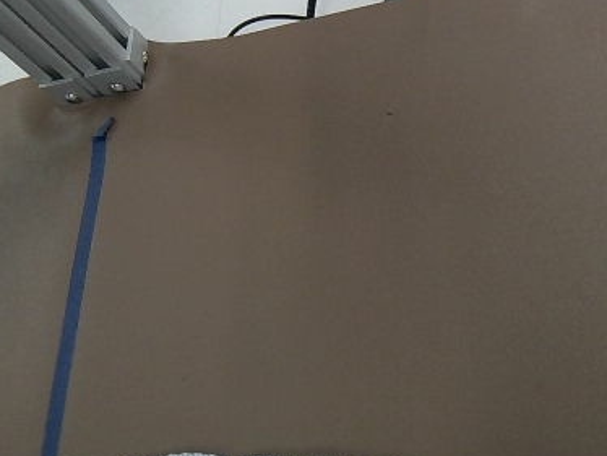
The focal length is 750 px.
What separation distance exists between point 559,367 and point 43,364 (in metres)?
0.27

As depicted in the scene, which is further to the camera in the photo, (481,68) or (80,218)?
(80,218)

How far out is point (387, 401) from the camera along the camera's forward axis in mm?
339

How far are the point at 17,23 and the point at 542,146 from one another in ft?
0.96

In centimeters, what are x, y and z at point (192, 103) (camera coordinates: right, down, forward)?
(-6.7, -7.6, 46.2)

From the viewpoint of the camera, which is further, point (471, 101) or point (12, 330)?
point (12, 330)

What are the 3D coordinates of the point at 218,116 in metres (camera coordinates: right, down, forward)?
(-0.050, -0.066, 0.450)

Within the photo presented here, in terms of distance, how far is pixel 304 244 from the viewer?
39.1cm

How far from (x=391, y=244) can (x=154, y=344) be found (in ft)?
0.44

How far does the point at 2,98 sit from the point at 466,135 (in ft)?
1.07

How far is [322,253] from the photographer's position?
1.259 feet

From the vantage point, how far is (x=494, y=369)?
0.33 metres

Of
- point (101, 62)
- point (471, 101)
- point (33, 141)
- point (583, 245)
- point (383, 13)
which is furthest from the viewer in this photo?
point (33, 141)

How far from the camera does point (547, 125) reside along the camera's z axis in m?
0.36

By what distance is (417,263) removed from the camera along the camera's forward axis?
0.36 meters

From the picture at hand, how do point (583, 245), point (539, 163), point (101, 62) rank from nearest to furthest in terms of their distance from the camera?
point (583, 245)
point (539, 163)
point (101, 62)

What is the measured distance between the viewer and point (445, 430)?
323mm

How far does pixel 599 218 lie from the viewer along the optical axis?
0.34 m

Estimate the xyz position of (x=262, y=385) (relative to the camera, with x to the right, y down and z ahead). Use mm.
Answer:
(-20, 76, 367)

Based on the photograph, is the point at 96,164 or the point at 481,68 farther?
the point at 96,164

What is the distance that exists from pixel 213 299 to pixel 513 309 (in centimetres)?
15.6

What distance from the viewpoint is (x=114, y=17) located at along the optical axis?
17.90 inches

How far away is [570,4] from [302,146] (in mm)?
164
